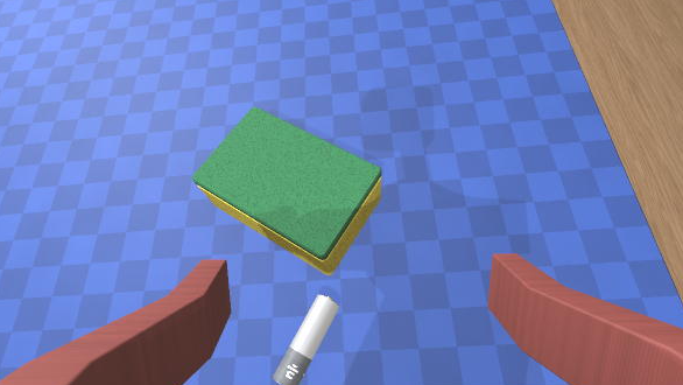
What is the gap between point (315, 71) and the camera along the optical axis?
312 mm

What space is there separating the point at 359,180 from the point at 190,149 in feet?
0.466

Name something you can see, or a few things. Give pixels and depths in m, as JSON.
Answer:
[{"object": "battery", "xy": [305, 342], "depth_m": 0.205}, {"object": "sponge", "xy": [291, 188], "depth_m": 0.221}]

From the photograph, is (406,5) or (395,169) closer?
(395,169)

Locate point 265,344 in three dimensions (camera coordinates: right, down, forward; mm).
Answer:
(-44, 87, 220)

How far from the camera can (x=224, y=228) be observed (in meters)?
0.255

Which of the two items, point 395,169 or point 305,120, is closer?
point 395,169

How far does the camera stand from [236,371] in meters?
0.214

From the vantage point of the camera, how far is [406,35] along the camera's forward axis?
32.2cm

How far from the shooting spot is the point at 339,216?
211 mm

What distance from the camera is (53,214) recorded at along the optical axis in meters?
0.271

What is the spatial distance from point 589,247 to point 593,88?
56.19 inches

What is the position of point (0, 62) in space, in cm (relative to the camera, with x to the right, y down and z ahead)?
(-31.4, -12.0, 34.9)

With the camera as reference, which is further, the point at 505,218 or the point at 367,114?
the point at 367,114

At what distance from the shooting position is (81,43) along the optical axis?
351 millimetres

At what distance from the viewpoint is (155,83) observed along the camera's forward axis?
321 millimetres

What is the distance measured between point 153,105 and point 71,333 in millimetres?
176

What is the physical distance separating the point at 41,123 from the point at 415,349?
1.100ft
